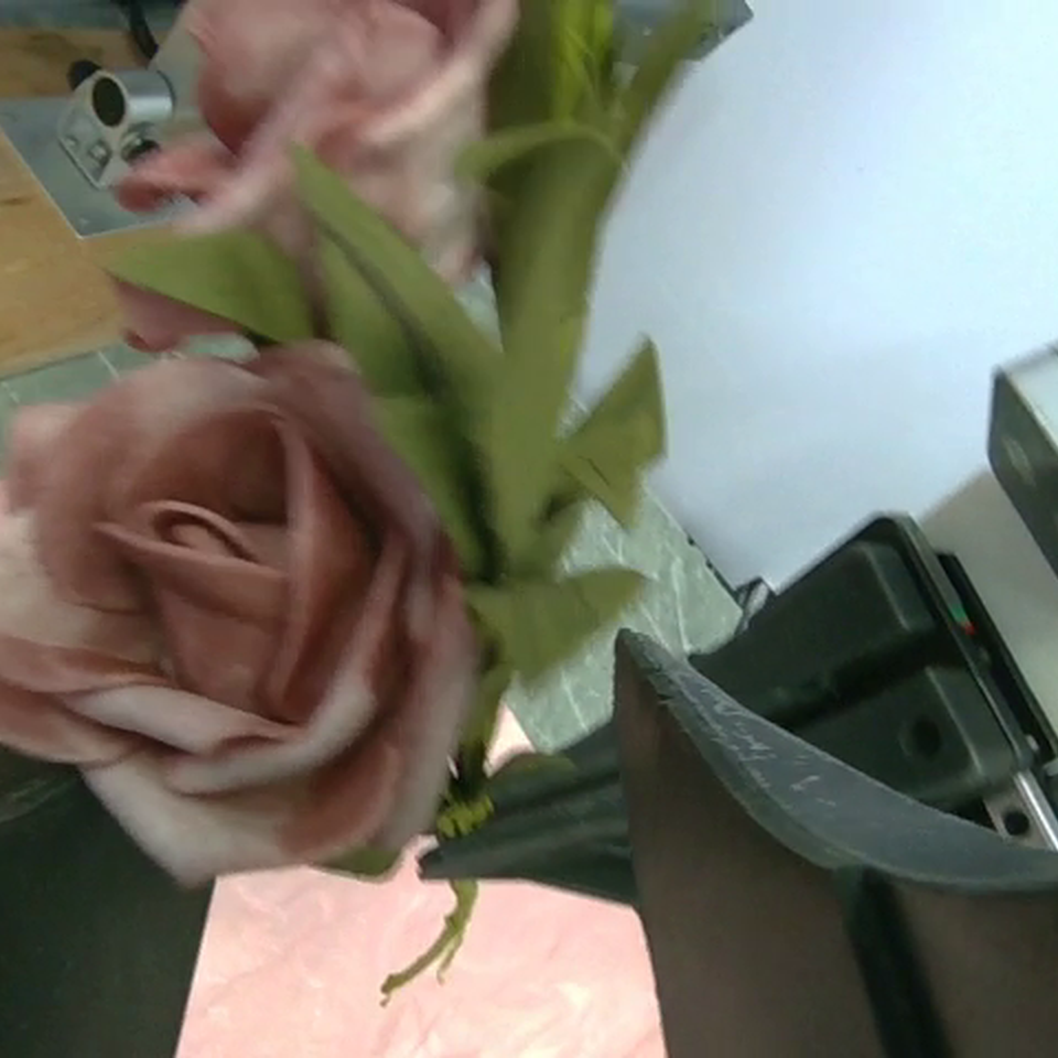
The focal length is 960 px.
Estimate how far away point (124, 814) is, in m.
0.089
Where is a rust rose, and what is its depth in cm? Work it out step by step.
Pixel: (195, 638)
Endpoints: (94, 788), (374, 425)
Span in pixels = √((374 − 94)² + (788 − 425)²) = 458 px
Physical span ≈ 4.3 cm
Distance from the camera = focal length × physical span ÷ span in pixels = 960 × 4.3 ÷ 458 = 9.0 cm
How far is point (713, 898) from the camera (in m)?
0.084
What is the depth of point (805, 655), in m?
0.204
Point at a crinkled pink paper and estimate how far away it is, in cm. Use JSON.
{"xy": [545, 992], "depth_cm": 50.9}
